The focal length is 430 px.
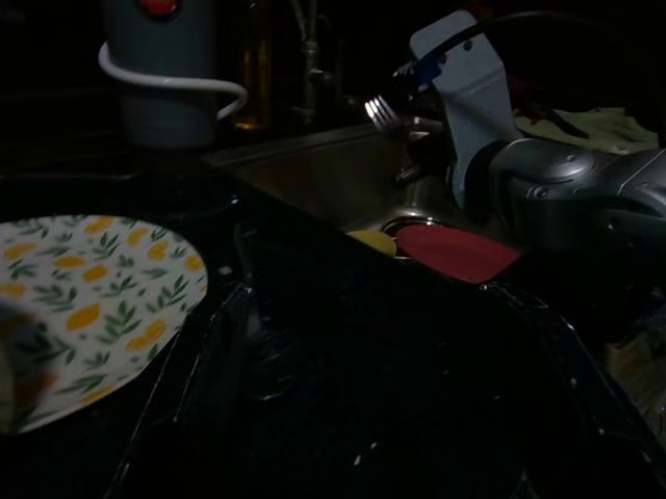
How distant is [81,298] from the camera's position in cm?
24.6

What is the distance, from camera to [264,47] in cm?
54.1

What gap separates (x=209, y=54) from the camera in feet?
1.534

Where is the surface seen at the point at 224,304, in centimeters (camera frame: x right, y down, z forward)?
(-2.5, 1.2, 9.2)

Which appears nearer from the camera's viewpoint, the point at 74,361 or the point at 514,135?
the point at 74,361

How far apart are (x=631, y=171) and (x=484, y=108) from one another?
9.3 centimetres

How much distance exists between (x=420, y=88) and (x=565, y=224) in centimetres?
11.2

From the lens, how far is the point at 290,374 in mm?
214

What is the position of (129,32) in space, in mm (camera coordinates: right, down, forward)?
(-208, -215, 419)

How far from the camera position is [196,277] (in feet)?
0.873

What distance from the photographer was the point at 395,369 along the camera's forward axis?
0.735 ft

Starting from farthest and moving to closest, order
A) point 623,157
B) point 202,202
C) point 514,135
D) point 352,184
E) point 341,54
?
1. point 352,184
2. point 341,54
3. point 202,202
4. point 514,135
5. point 623,157

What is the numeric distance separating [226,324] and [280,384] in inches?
5.09

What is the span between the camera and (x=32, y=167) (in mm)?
404

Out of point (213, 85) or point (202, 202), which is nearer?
point (202, 202)

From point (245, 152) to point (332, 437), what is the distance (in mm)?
455

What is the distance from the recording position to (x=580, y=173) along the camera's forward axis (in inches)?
8.09

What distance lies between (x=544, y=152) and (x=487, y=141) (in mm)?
40

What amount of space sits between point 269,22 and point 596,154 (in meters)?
0.450

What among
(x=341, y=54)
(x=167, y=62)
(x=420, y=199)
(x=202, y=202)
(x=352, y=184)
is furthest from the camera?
(x=420, y=199)

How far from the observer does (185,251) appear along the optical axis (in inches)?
11.39

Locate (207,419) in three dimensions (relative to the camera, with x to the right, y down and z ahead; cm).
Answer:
(-2.3, 3.0, 7.3)

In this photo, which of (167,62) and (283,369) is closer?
(283,369)
